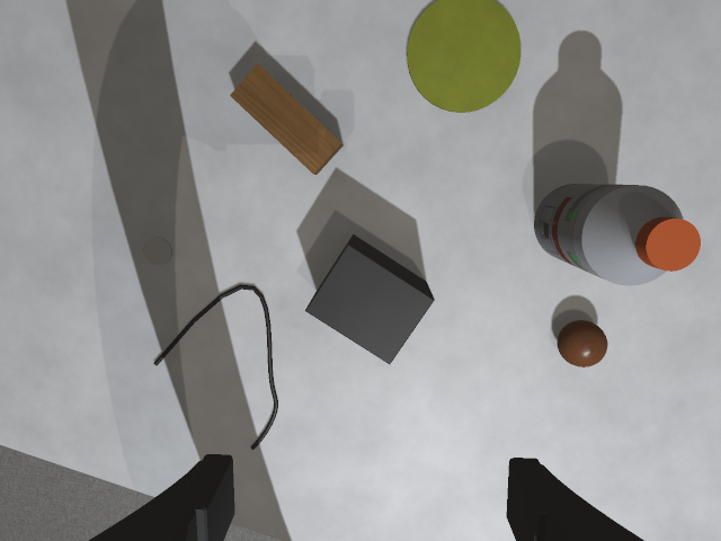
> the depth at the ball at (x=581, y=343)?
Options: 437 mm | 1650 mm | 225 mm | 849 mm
437 mm
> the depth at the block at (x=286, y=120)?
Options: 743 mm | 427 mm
427 mm
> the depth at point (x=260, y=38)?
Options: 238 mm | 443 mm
443 mm
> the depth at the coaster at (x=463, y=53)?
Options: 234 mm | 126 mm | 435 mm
435 mm
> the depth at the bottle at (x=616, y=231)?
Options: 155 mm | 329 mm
329 mm
